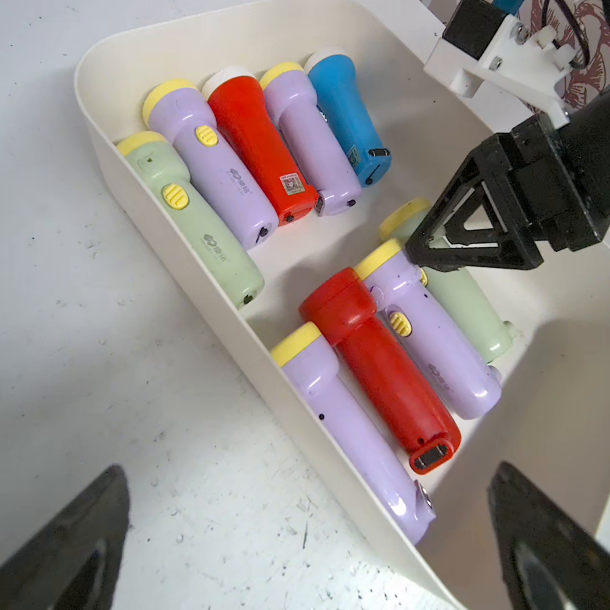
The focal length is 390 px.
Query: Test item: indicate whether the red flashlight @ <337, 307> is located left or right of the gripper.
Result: right
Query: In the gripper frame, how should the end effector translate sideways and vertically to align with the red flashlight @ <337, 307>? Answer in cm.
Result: 1.9 cm right; 4.3 cm down
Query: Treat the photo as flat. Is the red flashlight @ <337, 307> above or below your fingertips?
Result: above
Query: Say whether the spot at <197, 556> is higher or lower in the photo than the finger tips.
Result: lower
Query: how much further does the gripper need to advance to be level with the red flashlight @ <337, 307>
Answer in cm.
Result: around 13.8 cm
